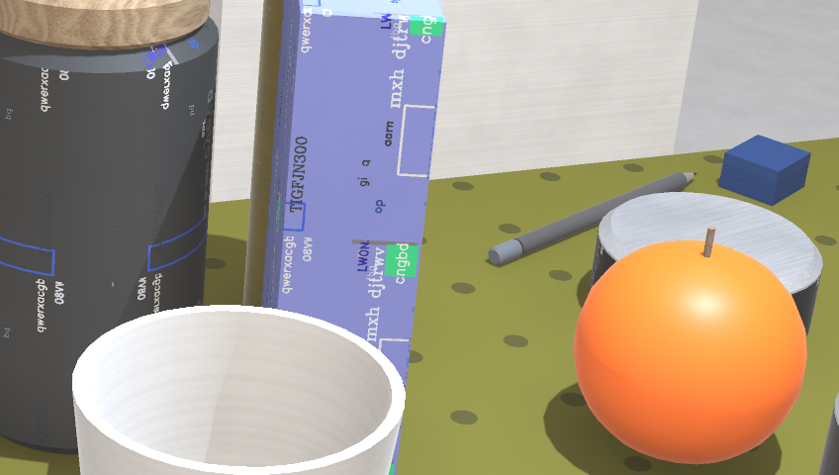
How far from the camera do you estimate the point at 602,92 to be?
2048 mm

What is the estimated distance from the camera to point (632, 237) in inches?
28.32

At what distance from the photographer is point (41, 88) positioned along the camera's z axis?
1.815ft

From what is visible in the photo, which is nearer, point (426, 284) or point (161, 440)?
point (161, 440)

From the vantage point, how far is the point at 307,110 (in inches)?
20.46

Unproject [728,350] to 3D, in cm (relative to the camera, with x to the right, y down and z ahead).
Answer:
(9.7, 3.5, 60.4)

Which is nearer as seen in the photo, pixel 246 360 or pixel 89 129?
pixel 246 360

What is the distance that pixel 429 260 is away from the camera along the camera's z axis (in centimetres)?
76.4

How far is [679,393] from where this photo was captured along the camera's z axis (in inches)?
23.87

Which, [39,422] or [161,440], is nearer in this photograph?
[161,440]

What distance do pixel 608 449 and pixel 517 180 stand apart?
0.219 meters

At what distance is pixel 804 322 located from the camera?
717mm

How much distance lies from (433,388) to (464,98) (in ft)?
4.318

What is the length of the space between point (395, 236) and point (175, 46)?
0.090m

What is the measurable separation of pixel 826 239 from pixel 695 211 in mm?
100

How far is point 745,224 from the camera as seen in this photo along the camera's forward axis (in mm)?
740

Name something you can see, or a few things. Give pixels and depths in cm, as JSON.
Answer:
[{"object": "pen", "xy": [580, 220], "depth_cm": 79.7}]

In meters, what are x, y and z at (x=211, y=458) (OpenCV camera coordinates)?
(-0.053, 0.056, 0.491)
